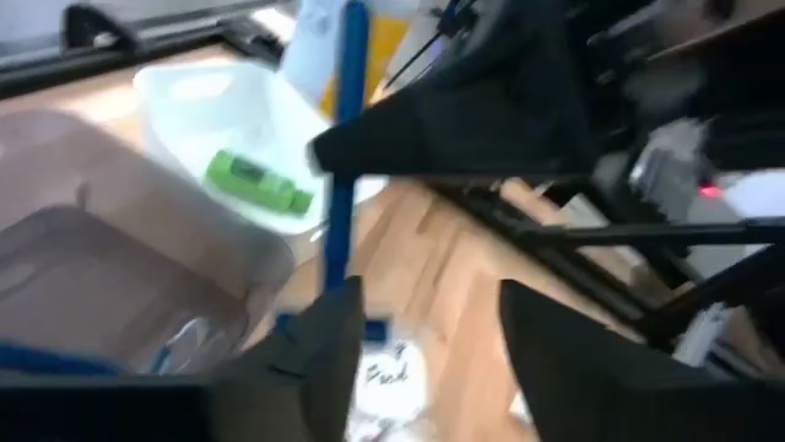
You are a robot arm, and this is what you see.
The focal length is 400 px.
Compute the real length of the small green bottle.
Maybe 9.6 centimeters.

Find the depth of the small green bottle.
About 36.1 centimeters from the camera.

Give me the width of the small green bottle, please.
roughly 3.3 centimeters

